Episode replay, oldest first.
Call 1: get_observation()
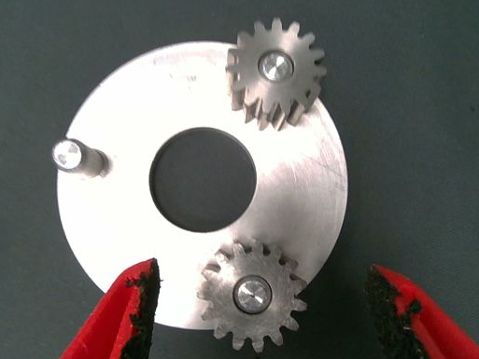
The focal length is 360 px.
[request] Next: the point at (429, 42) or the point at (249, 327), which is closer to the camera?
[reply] The point at (249, 327).
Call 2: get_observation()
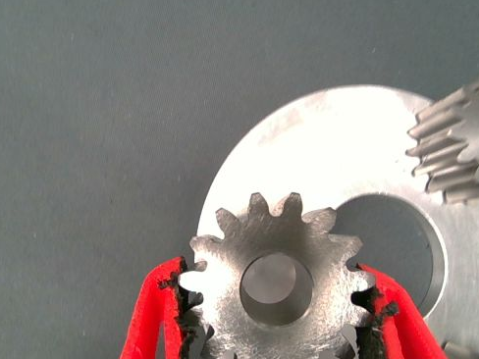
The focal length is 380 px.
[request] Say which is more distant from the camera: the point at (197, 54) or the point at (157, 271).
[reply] The point at (197, 54).
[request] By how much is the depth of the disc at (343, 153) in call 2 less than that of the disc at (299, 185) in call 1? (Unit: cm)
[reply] 2.6 cm.
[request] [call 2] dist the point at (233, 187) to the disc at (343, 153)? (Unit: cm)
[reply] 4.3 cm.
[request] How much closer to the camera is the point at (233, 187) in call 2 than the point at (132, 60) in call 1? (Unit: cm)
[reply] 3.7 cm.
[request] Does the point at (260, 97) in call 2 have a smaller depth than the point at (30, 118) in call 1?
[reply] Yes.
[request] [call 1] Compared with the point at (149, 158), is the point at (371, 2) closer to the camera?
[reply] No.
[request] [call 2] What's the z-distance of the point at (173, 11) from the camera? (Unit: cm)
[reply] 15.2 cm.
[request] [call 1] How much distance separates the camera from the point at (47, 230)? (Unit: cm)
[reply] 16.6 cm.
